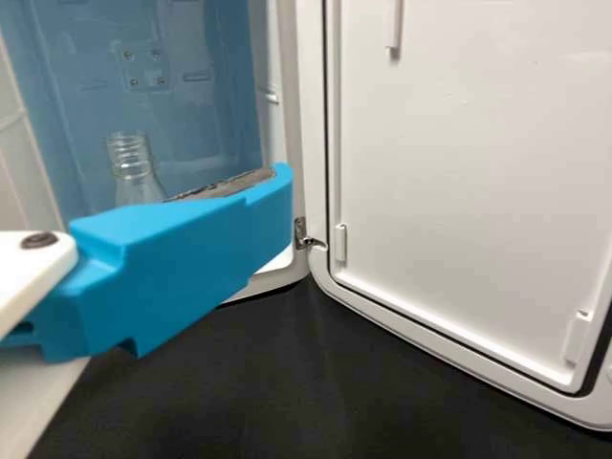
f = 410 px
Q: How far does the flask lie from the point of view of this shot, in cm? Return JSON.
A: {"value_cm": 35.0}
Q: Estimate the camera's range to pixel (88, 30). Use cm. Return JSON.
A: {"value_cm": 44.2}
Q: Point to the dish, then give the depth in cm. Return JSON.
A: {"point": null, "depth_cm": null}
